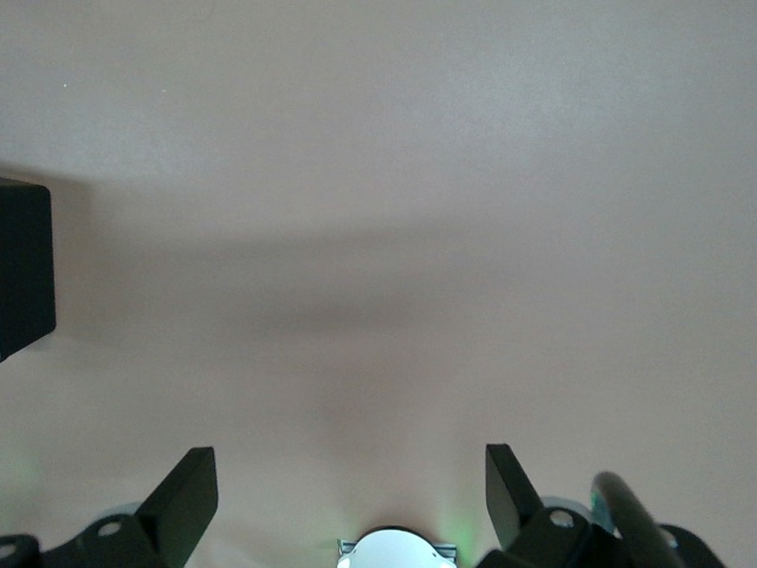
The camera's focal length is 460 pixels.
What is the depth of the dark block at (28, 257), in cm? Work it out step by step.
Physical span ~ 22.6 cm
Endpoints: (28, 182), (28, 344)
Span in pixels = 344 - 182 = 162 px
Distance = focal length * physical span / span in pixels = 460 * 22.6 / 162 = 64.2 cm
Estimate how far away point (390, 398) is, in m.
0.649
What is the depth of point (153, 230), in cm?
63.1
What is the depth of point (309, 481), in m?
0.710
